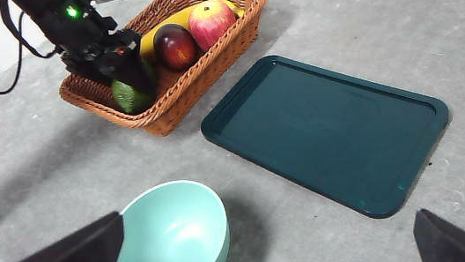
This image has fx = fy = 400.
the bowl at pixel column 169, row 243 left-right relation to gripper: left
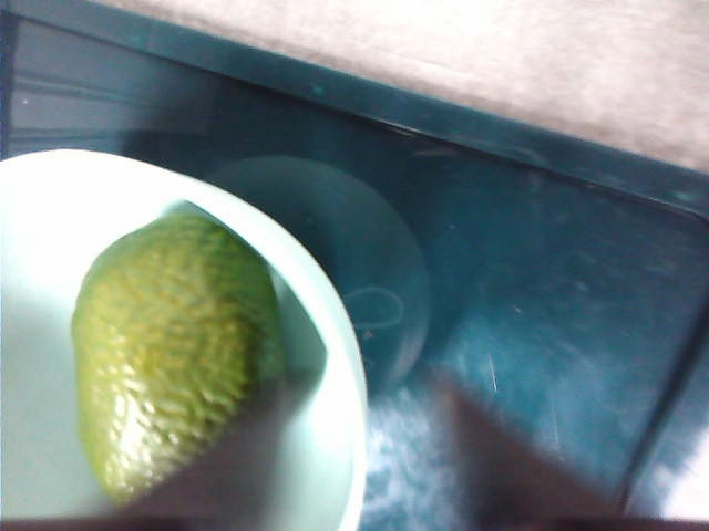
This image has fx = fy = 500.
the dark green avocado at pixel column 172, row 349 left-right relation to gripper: left
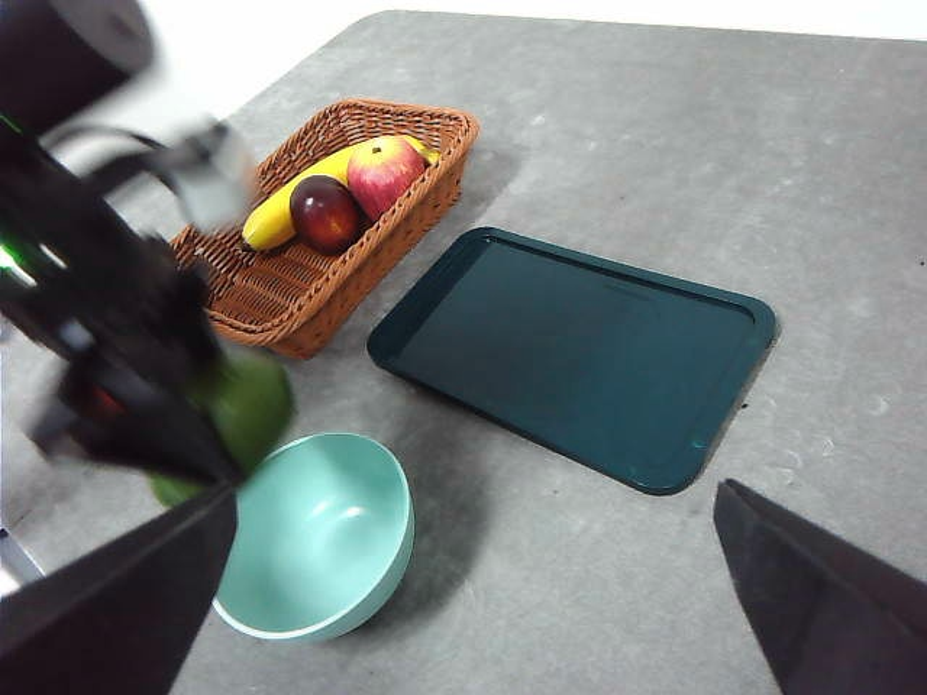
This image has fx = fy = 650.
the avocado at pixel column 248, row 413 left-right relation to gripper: left
